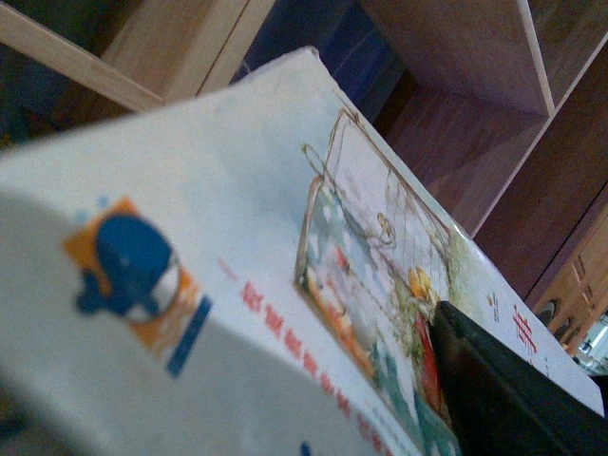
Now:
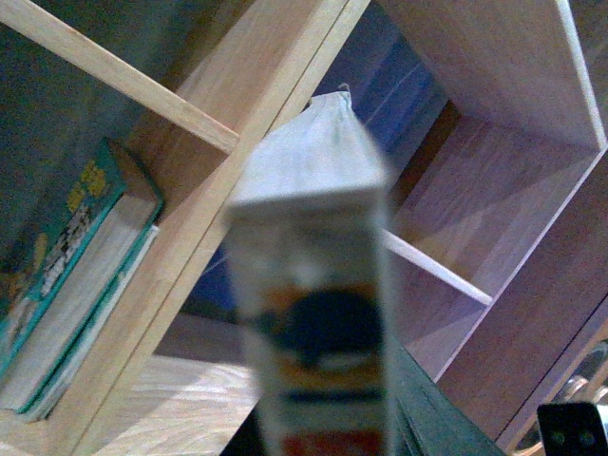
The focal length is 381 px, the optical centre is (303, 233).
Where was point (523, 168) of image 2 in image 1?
[478, 136]
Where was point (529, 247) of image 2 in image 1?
[483, 215]
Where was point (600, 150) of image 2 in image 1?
[549, 117]
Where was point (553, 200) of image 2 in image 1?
[505, 168]
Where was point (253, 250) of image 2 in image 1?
moved
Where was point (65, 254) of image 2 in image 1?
out of view
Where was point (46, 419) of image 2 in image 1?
out of view
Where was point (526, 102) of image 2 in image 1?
[480, 68]
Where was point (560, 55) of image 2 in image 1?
[511, 18]
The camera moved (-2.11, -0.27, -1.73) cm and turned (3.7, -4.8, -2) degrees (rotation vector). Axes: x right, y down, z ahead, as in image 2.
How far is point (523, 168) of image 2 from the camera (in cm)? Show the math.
Match in image 1: (478, 136)
Lens distortion: small
Without the rotation = (478, 136) rotated by (-3.7, 4.8, 2) degrees = (518, 165)
Disparity in x = 518 − 523 = -5 px, too small to triangulate
Estimated depth ≈ 71.5 cm
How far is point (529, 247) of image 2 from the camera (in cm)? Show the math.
Match in image 1: (483, 215)
Lens distortion: small
Without the rotation = (483, 215) rotated by (-3.7, 4.8, 2) degrees = (524, 247)
Disparity in x = 524 − 529 = -5 px, too small to triangulate
Estimated depth ≈ 65.5 cm
